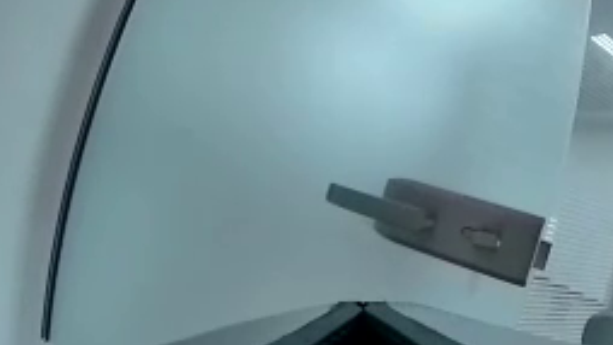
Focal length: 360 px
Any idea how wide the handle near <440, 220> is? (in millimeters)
Somewhere near 71 millimeters.

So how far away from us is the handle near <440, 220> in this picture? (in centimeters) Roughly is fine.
38 centimeters from the camera.

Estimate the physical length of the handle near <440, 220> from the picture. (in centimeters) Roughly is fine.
close to 23 centimeters

